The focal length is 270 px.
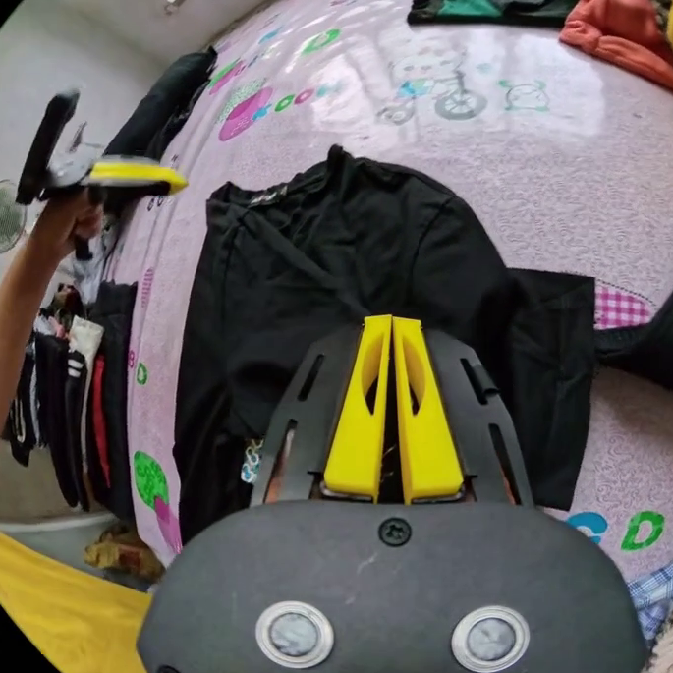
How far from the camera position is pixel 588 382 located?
0.124 metres

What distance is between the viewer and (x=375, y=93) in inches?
10.39

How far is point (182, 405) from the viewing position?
1.138ft

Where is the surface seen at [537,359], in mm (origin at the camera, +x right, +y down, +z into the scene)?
(123, 16, 139)

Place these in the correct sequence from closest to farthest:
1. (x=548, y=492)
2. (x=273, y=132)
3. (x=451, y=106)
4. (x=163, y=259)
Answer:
(x=548, y=492) < (x=451, y=106) < (x=273, y=132) < (x=163, y=259)

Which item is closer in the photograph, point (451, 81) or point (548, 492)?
point (548, 492)

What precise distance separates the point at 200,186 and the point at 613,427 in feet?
2.164

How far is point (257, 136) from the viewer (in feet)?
1.245

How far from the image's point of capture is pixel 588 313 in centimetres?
13.1

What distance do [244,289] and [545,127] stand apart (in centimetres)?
36.3

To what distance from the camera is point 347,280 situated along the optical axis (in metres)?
0.245

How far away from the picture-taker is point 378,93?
26.1cm

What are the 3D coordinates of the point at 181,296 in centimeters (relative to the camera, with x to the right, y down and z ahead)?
(-25.4, -6.0, 41.4)

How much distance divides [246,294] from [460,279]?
237mm

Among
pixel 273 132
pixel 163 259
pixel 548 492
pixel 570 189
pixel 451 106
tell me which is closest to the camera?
pixel 548 492

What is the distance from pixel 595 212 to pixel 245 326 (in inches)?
14.06

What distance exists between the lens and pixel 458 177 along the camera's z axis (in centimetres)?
20.1

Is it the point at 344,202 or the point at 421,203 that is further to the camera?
the point at 344,202

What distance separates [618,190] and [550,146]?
0.239ft

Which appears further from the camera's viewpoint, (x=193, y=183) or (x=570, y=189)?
(x=193, y=183)

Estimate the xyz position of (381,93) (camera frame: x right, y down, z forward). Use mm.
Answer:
(42, -303, 259)

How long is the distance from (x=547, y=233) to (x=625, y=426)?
16.0 cm

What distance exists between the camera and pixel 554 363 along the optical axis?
13.5 cm
